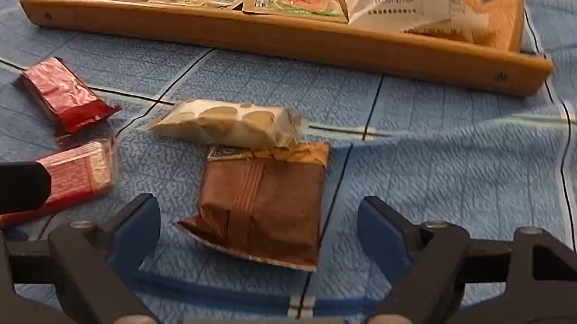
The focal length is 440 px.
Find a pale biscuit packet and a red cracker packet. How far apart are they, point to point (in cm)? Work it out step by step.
Pale biscuit packet: at (224, 123), depth ≈ 18.5 cm
Red cracker packet: at (77, 175), depth ≈ 17.7 cm
Offset in the image plane ≈ 6.9 cm
Depth offset = 18.5 - 17.7 = 0.8 cm
Straight-line distance = √(offset in the image plane² + depth offset²) = √(6.9² + 0.8²) = 6.9 cm
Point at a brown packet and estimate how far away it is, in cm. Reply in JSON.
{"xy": [262, 204], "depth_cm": 15.8}
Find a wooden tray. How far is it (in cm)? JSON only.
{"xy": [270, 41], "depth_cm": 26.1}
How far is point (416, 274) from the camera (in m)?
0.071
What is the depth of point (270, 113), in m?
0.188
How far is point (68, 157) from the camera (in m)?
0.185
